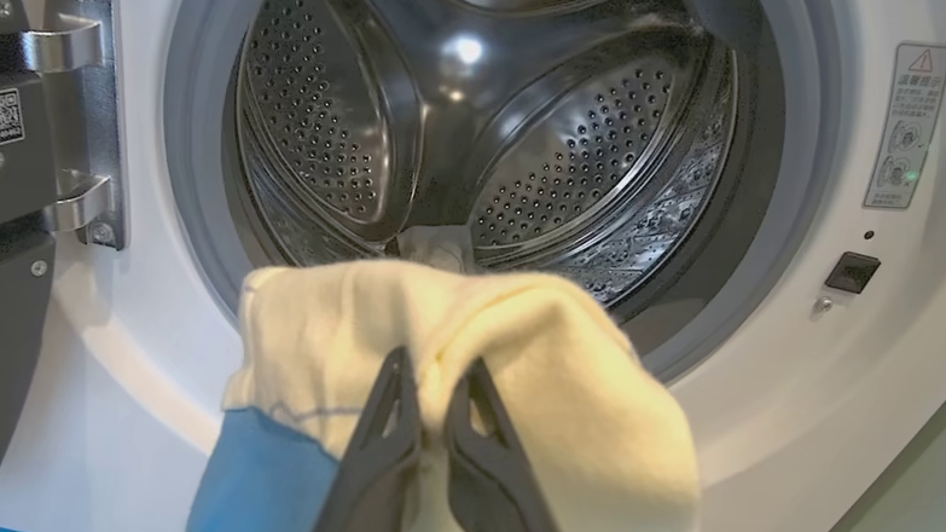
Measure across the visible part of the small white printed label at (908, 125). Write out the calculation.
True size ~ 8.2 cm
Edge pixels: (891, 208), (926, 45)
Size in pixels = sqrt((926 - 891)**2 + (208 - 45)**2) = 167 px
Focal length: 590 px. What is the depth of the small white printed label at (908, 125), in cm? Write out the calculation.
Distance = focal length * true size / size in pixels = 590 * 8.2 / 167 = 29.0 cm
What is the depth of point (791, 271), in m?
0.331
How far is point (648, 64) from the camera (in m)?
0.621
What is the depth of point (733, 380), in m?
0.372
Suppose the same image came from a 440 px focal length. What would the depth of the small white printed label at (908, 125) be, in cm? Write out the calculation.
Distance = focal length * true size / size in pixels = 440 * 8.2 / 167 = 21.6 cm
